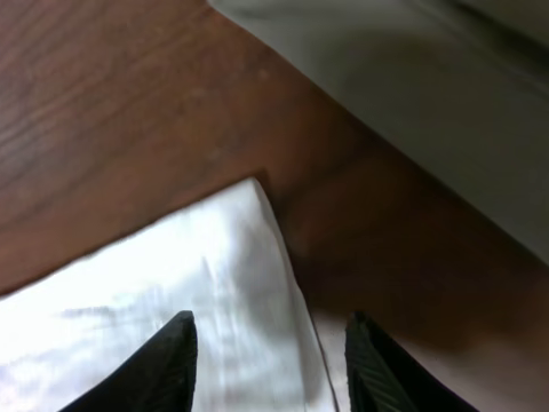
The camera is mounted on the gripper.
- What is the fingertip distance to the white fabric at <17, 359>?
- 134 millimeters.
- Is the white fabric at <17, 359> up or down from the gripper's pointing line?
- Down.
